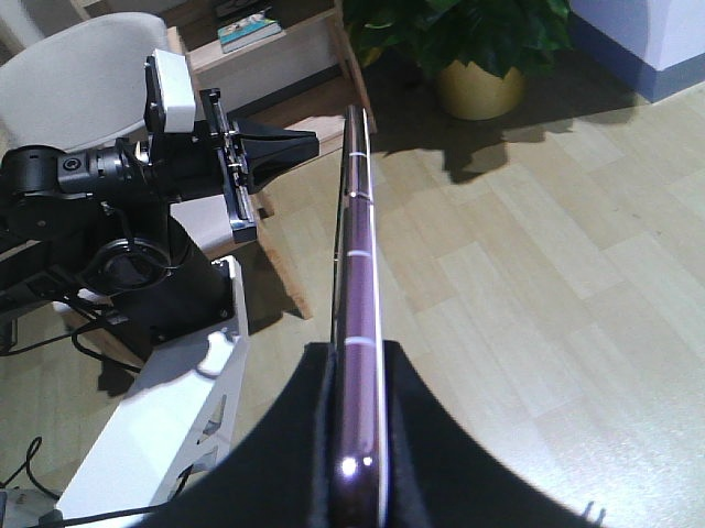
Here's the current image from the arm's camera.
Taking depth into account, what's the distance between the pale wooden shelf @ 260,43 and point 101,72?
roughly 0.444 m
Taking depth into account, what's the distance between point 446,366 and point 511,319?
roughly 0.202 m
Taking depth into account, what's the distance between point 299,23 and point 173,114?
roughly 1.279 m
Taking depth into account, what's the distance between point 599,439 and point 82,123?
roughly 1.374 m
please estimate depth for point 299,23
roughly 1.547 m
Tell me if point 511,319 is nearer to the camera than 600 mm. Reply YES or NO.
NO
